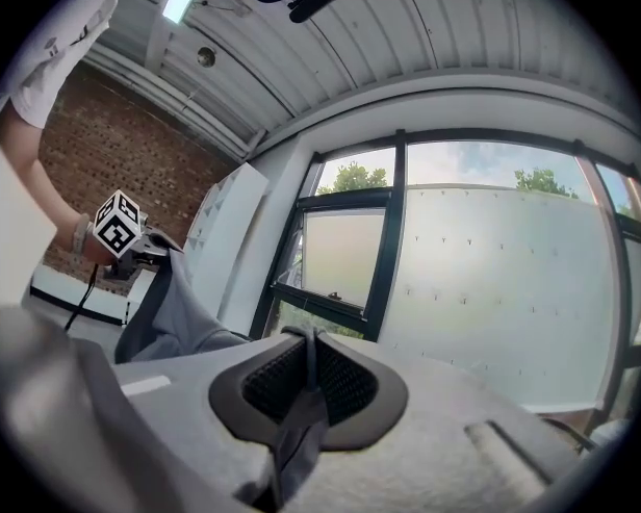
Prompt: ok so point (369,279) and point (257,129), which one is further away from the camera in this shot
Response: point (257,129)

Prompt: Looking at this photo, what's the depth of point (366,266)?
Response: 1.024 meters

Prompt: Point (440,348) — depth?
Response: 0.616 meters

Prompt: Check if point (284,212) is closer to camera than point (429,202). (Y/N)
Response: N

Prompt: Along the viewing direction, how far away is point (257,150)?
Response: 1.832 meters

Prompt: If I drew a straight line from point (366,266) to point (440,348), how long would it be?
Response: 0.636 meters

